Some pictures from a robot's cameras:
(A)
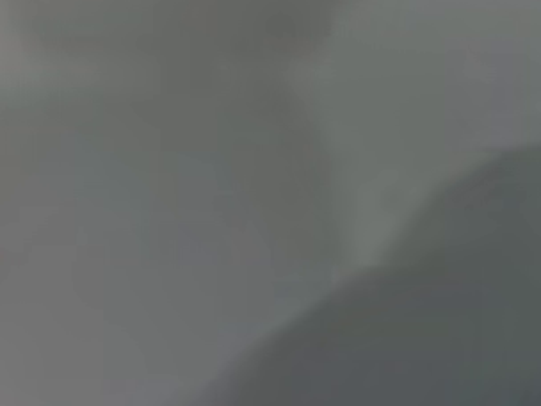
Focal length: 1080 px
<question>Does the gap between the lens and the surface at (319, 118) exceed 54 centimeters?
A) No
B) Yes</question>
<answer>A</answer>
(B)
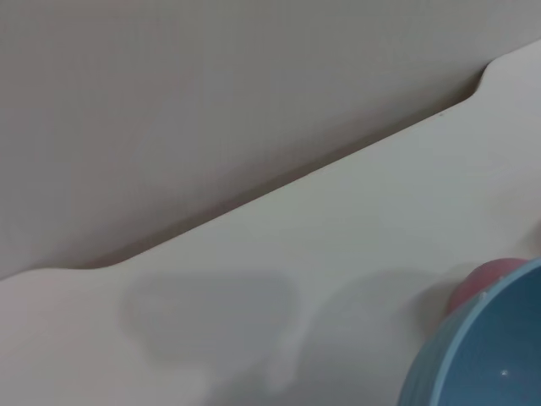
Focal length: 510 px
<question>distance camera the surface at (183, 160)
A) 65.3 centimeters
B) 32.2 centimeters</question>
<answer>B</answer>
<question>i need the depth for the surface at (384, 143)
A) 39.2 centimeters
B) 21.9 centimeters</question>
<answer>A</answer>
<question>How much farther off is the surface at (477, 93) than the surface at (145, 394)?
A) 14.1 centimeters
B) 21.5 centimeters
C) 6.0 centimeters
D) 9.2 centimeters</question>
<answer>A</answer>
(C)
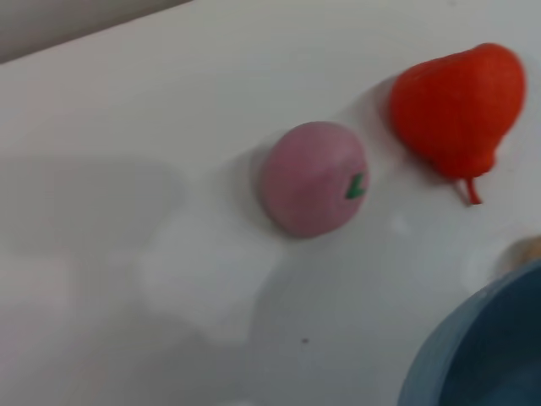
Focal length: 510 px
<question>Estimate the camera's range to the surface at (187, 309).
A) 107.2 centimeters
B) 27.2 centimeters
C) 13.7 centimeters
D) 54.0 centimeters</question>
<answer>B</answer>
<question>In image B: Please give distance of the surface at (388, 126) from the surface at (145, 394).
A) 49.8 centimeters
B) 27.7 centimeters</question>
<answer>B</answer>
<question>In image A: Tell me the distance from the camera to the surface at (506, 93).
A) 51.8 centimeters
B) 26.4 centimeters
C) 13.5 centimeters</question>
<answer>B</answer>
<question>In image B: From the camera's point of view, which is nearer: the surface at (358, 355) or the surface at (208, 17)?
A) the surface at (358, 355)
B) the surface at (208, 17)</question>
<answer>B</answer>
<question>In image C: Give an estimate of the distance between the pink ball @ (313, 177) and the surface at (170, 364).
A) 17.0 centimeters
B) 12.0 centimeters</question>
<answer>B</answer>
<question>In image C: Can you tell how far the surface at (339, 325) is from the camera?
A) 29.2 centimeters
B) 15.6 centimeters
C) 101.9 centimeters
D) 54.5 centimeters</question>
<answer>A</answer>
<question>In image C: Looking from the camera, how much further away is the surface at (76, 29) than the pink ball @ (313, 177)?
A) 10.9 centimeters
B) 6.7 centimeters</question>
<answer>B</answer>
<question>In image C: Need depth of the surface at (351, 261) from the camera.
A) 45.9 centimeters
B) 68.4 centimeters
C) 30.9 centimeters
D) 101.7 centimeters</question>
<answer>C</answer>
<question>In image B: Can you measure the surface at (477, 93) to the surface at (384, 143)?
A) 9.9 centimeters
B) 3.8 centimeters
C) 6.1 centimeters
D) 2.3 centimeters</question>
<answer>A</answer>
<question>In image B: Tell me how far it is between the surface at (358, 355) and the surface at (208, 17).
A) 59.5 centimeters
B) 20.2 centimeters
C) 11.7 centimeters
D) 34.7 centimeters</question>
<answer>B</answer>
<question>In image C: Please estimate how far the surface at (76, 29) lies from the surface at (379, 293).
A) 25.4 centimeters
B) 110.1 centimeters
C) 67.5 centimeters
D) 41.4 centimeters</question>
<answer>A</answer>
